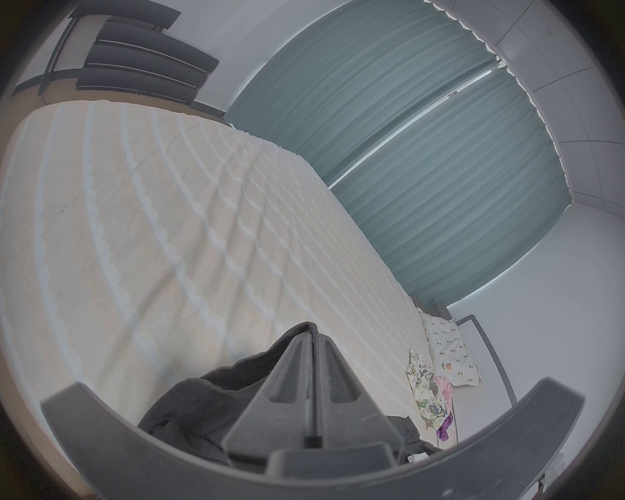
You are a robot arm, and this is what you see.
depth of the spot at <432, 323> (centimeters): 116.7
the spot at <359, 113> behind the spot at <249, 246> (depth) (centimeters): 91.2
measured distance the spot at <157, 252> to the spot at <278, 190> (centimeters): 41.3
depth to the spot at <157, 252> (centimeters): 16.2
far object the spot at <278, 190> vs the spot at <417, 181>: spot at <417, 181>
